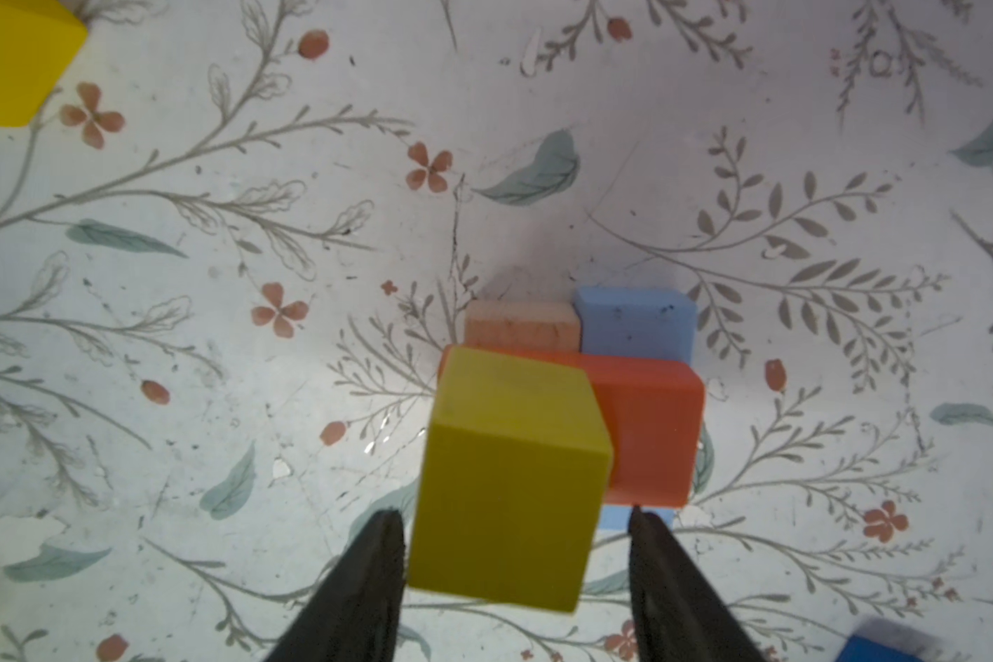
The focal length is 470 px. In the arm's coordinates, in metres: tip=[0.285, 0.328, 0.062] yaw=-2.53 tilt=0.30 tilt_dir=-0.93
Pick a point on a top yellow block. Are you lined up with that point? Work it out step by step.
Top yellow block: at (512, 467)
Going straight down, the gripper lands at: (511, 539)
Error right in the image ≈ 0.000 m
Error up in the image ≈ 0.026 m
Image right, in the arm's axes = (cos(yaw), sin(yaw)) = (cos(-2.53), sin(-2.53)) = (-0.819, -0.574)
Image up, in the arm's axes = (-sin(yaw), cos(yaw)) = (0.574, -0.819)
Move = error right · image right + error up · image up = 0.000 · (-0.819, -0.574) + 0.026 · (0.574, -0.819) = (0.015, -0.021) m
Target = tip + move = (0.285, 0.328) + (0.015, -0.021) = (0.300, 0.307) m
Distance to move = √(0.015² + (-0.021)²) = 0.026 m
Lined up (within 0.02 m)? 0.026 ≥ 0.02, so no
